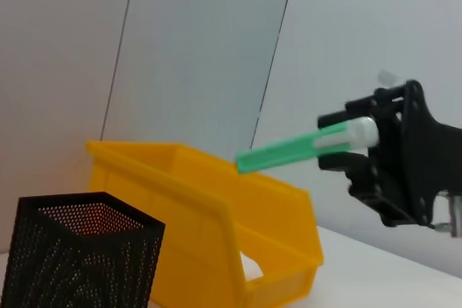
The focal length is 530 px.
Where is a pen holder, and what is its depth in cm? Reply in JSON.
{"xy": [76, 280], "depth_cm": 32.5}
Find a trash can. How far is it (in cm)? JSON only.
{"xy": [220, 246], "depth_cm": 43.9}
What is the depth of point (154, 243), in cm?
36.8
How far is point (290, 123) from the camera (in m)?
0.943
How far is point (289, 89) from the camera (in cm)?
94.1
